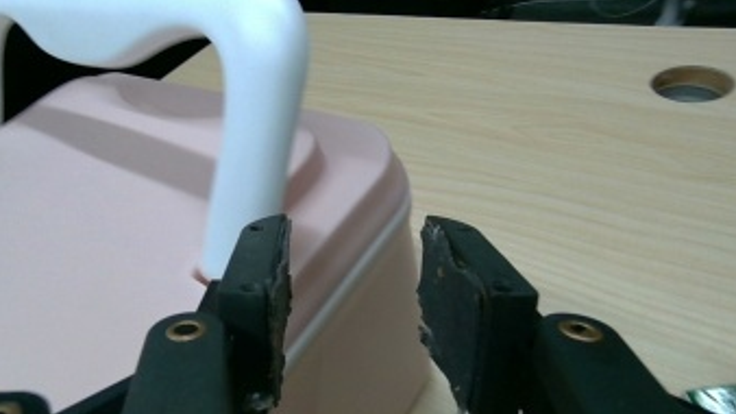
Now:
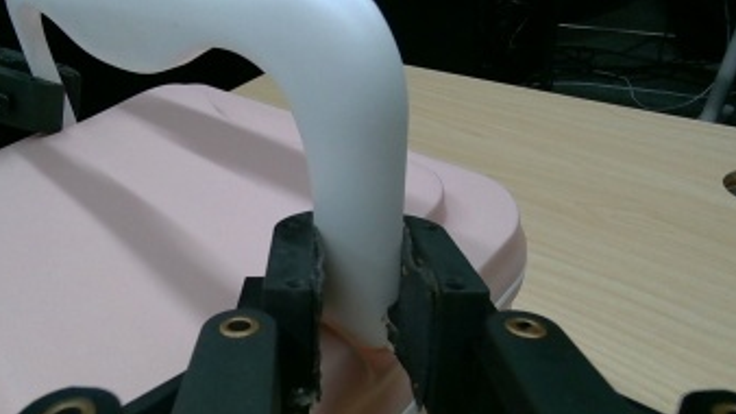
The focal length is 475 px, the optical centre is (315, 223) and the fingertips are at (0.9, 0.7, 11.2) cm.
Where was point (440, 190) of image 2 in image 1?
[313, 146]
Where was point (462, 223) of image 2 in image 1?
[341, 170]
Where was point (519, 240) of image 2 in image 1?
[395, 178]
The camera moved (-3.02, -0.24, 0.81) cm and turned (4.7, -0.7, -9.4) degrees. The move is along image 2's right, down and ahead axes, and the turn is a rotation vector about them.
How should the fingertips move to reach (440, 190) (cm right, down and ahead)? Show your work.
In image 1: (313, 146)
Lens distortion: small
Without the rotation = (313, 146) rotated by (-4.7, 0.7, 9.4) degrees = (328, 187)
Parallax in x = 328 - 440 = -112 px
Pixels from centre = 328 - 315 = 13 px
Depth = (focal length * move right - pixels from centre * move ahead) / parallax = (475 * (-3.02) - 13 * 0.81) / (-112) = (-1434.5 - 10.53) / (-112) = -1445.03 / (-112) = 12.9 cm
Right of the camera = (x - centre x) * depth / focal length = (440 - 315) * 12.9 / 475 = 3.4 cm
Down from the camera = (y - centre y) * depth / focal length = (190 - 223) * 12.9 / 475 = -0.9 cm
From the fingertips = (right, down, depth) - fingertips = (3.4, -0.9, 12.9) - (0.9, 0.7, 11.2) = (2.5, -1.6, 1.7) cm
Between the fingers? no
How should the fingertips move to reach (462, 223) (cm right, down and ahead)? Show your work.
In image 1: (341, 170)
Lens distortion: small
Without the rotation = (341, 170) rotated by (-4.7, 0.7, 9.4) degrees = (352, 214)
Parallax in x = 352 - 462 = -110 px
Pixels from centre = 352 - 315 = 37 px
Depth = (focal length * move right - pixels from centre * move ahead) / parallax = (475 * (-3.02) - 37 * 0.81) / (-110) = (-1434.5 - 29.97) / (-110) = -1464.47 / (-110) = 13.3 cm
Right of the camera = (x - centre x) * depth / focal length = (462 - 315) * 13.3 / 475 = 4.1 cm
Down from the camera = (y - centre y) * depth / focal length = (223 - 223) * 13.3 / 475 = 0.0 cm
From the fingertips = (right, down, depth) - fingertips = (4.1, 0.0, 13.3) - (0.9, 0.7, 11.2) = (3.2, -0.7, 2.1) cm
Between the fingers? no
